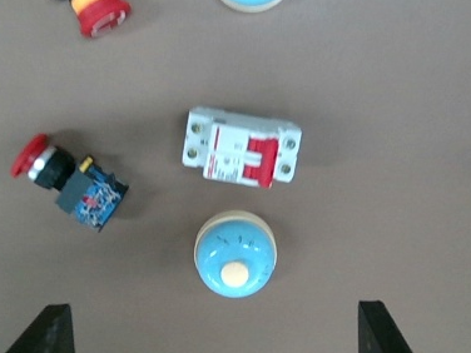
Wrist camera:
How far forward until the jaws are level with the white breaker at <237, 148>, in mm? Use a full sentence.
Ignoring sideways offset, the white breaker at <237, 148> is ahead of the fingertips along the gripper's axis by 144 mm.
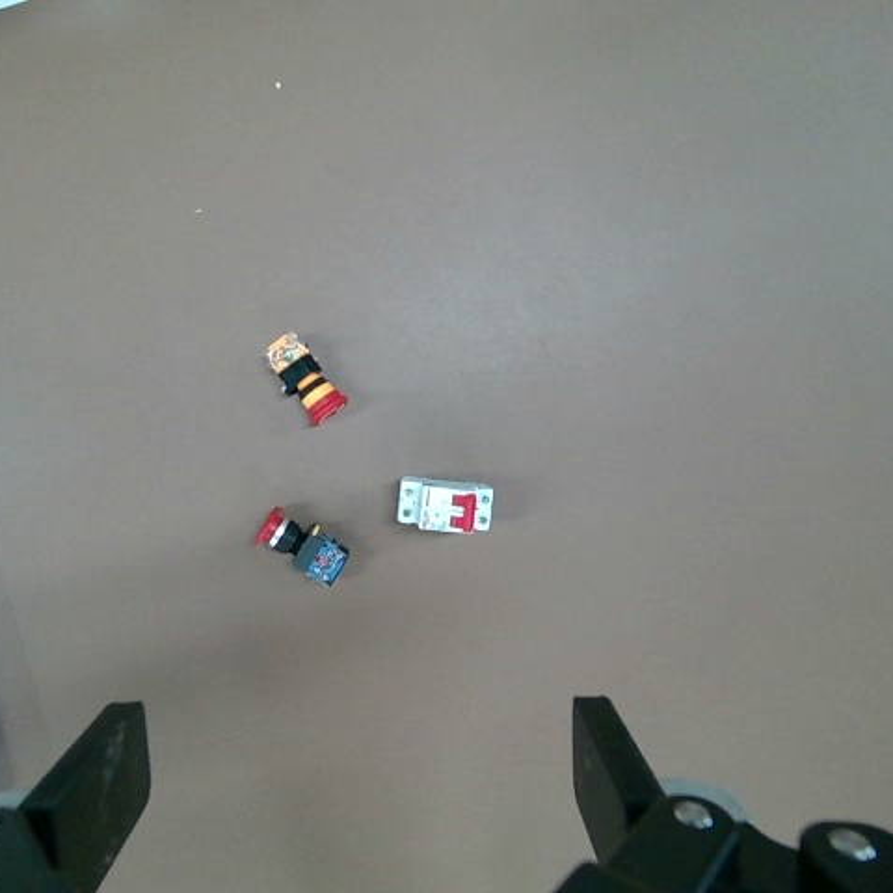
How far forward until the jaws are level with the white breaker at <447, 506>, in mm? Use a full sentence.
Ignoring sideways offset, the white breaker at <447, 506> is ahead of the fingertips along the gripper's axis by 415 mm.
